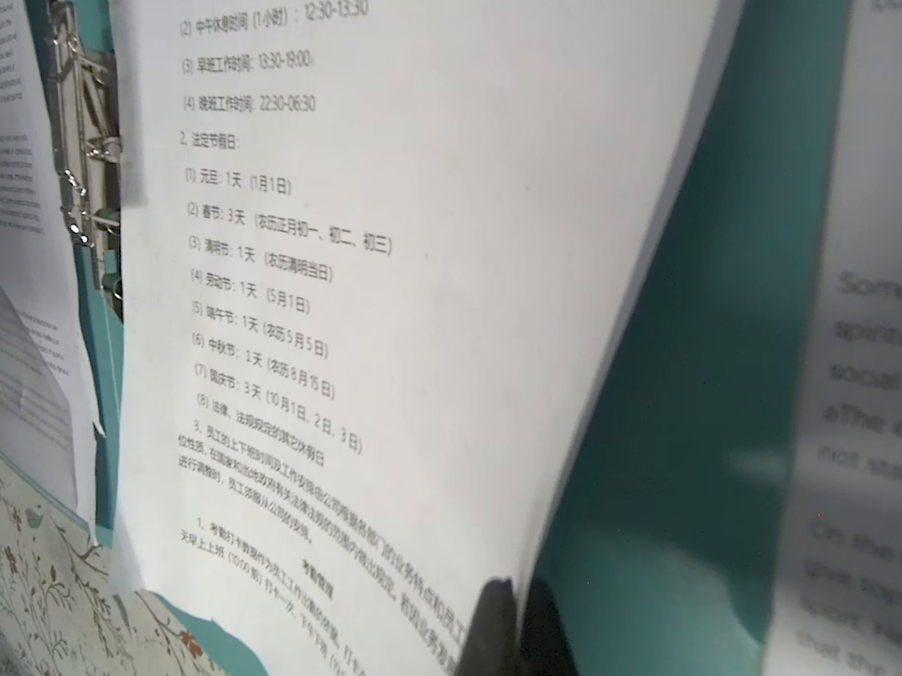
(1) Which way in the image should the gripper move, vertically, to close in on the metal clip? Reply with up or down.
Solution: Up
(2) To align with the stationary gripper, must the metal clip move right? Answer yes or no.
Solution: Yes
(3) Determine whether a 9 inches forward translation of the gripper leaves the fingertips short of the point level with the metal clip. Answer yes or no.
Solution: No
